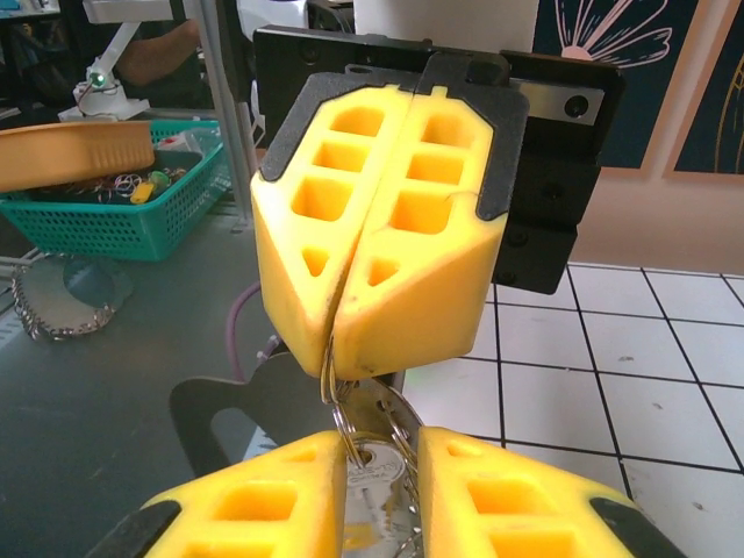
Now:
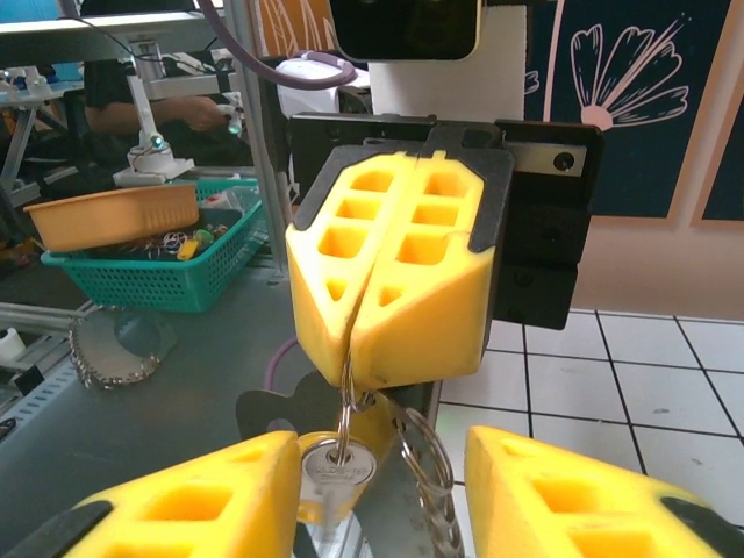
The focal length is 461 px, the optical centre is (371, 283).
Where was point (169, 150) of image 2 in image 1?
[120, 89]
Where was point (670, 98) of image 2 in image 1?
[652, 40]
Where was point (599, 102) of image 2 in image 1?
[580, 43]
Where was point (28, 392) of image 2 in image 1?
out of view
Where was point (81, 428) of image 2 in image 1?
[29, 381]
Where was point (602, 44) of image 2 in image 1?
out of view
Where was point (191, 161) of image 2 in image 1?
[145, 101]
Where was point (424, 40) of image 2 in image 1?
moved
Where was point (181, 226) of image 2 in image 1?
[135, 168]
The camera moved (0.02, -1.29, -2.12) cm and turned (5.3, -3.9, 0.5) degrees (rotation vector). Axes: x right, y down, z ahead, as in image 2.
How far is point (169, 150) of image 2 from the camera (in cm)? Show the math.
Match in image 1: (120, 89)
Lens distortion: small
With the camera's turn undone = (120, 89) rotated by (-5.3, 3.9, -0.5) degrees = (165, 145)
Disparity in y = 145 - 150 = -5 px, too small to triangulate
Depth ≈ 125.4 cm
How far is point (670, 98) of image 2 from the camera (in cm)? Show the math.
Match in image 1: (652, 40)
Lens distortion: small
With the camera's turn undone = (652, 40) rotated by (-5.3, 3.9, -0.5) degrees = (681, 80)
Disparity in y = 80 - 98 = -18 px
Pixels from centre = 80 - 283 = -203 px
Depth = (focal length × move down - pixels from centre × move ahead) / disparity = (461 × (-1.29) - (-203) × (-2.12)) / (-18) = (-594.69 - 430.36) / (-18) = -1025.05 / (-18) = 56.9 cm
